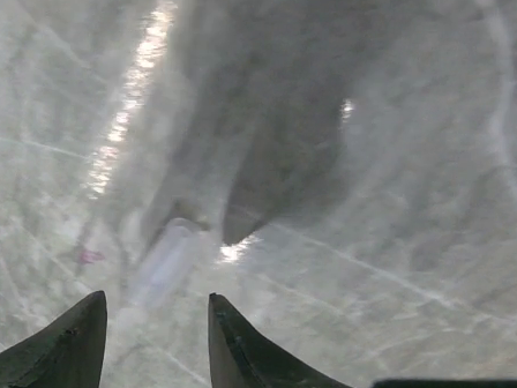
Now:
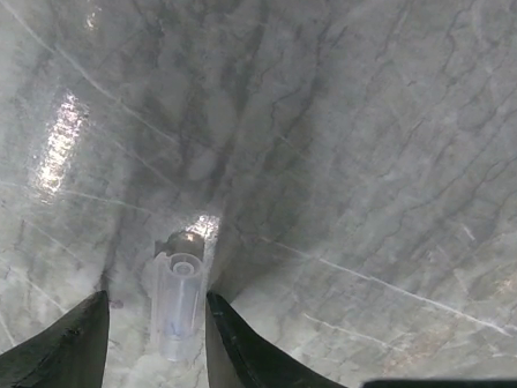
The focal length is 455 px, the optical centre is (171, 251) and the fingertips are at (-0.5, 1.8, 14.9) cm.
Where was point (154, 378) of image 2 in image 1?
[134, 330]
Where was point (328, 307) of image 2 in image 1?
[283, 269]
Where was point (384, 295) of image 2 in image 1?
[334, 260]
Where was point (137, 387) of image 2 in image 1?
[120, 339]
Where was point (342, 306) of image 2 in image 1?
[296, 269]
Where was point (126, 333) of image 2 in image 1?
[106, 284]
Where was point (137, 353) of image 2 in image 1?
[118, 305]
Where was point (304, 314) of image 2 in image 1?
[261, 275]
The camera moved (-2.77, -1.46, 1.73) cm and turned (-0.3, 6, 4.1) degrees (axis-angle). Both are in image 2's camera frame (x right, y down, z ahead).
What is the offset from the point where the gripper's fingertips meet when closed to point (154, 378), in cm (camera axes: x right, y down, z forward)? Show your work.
In image 1: (134, 330)
Lens distortion: small
Without the rotation = (134, 330) rotated by (0.3, -6, -4.1) degrees = (91, 333)
Parallax in x = 91 - 154 = -63 px
Pixels from centre = 91 - 171 = -80 px
Depth = (focal length · move right - pixels from centre · move ahead) / parallax = (455 · (-2.77) - (-80) · 1.73) / (-63) = (-1260.35 - (-138.4)) / (-63) = -1121.95 / (-63) = 17.8 cm
Right of the camera = (x - centre x) · depth / focal length = (154 - 171) · 17.8 / 455 = -0.7 cm
Down from the camera = (y - centre y) · depth / focal length = (378 - 251) · 17.8 / 455 = 5.0 cm
From the fingertips = (right, down, depth) - fingertips = (-0.7, 5.0, 17.8) - (-0.5, 1.8, 14.9) = (-0.2, 3.2, 2.9) cm
Between the fingers? no
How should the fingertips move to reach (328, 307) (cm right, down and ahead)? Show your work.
In image 1: (283, 269)
Lens distortion: small
Without the rotation = (283, 269) rotated by (0.3, -6, -4.1) degrees = (234, 260)
Parallax in x = 234 - 328 = -94 px
Pixels from centre = 234 - 171 = 63 px
Depth = (focal length · move right - pixels from centre · move ahead) / parallax = (455 · (-2.77) - 63 · 1.73) / (-94) = (-1260.35 - 108.99) / (-94) = -1369.34 / (-94) = 14.6 cm
Right of the camera = (x - centre x) · depth / focal length = (328 - 171) · 14.6 / 455 = 5.0 cm
Down from the camera = (y - centre y) · depth / focal length = (307 - 251) · 14.6 / 455 = 1.8 cm
From the fingertips = (right, down, depth) - fingertips = (5.0, 1.8, 14.6) - (-0.5, 1.8, 14.9) = (5.5, 0.0, -0.3) cm
Between the fingers? no
